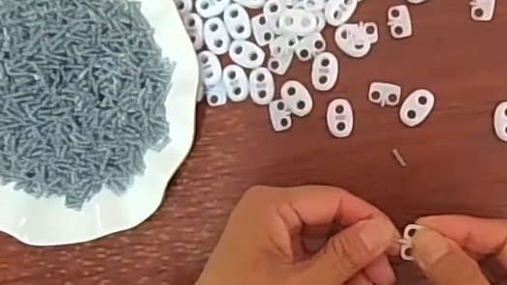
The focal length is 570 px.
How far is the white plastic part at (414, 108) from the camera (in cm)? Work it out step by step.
Opposite edges: (401, 122), (431, 92)
Actual span ≈ 2.5 cm
Span in the image = √((431 - 401)² + (122 - 92)²) = 42 px
Depth = focal length · actual span / span in the image = 570 · 2.5 / 42 = 33.9 cm
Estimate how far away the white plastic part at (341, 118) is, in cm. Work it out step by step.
Opposite edges: (340, 98), (340, 138)
Actual span ≈ 2.4 cm
Span in the image = 138 - 98 = 40 px
Depth = focal length · actual span / span in the image = 570 · 2.4 / 40 = 34.2 cm
